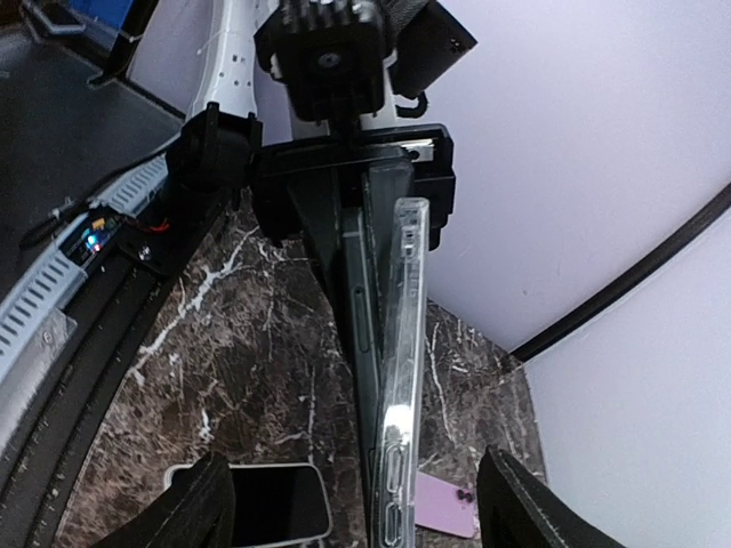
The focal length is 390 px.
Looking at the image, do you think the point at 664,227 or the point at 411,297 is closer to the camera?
the point at 411,297

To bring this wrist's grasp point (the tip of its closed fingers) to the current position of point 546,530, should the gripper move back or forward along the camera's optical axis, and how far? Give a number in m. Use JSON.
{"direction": "back", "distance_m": 0.036}

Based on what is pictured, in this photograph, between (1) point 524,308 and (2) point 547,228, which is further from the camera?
(1) point 524,308

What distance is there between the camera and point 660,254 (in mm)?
650

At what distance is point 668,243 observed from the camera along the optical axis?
0.641m

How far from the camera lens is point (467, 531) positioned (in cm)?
40.9

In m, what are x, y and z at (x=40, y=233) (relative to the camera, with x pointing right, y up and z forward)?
(-0.307, 0.041, 0.296)

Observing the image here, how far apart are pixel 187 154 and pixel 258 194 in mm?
206

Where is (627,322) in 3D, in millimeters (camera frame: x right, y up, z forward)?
(565, -98, 672)

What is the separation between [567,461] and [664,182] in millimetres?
571

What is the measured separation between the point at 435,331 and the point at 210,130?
484 mm

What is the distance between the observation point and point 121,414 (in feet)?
0.878

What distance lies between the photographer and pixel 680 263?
24.26 inches

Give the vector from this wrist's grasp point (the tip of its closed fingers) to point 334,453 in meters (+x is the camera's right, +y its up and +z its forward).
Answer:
(-0.022, -0.135, 0.287)

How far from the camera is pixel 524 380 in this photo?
0.774m

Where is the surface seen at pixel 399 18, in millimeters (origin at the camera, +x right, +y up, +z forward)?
(25, 142, 185)

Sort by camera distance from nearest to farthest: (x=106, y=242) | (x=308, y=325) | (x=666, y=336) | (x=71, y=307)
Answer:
1. (x=71, y=307)
2. (x=106, y=242)
3. (x=308, y=325)
4. (x=666, y=336)

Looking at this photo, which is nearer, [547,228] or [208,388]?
[208,388]

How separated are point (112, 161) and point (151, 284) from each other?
7.31 inches

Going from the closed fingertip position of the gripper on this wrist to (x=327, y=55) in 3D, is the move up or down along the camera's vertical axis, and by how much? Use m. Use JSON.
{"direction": "up", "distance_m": 0.123}

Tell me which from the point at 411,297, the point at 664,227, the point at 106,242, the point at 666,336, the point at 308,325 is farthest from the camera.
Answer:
the point at 664,227

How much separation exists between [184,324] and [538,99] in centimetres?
57.4

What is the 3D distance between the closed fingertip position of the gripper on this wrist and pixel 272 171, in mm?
127

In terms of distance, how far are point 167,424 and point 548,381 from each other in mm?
765

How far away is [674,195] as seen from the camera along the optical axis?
1.921 feet

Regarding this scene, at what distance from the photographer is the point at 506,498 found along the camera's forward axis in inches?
3.06

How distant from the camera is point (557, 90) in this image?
50.2 centimetres
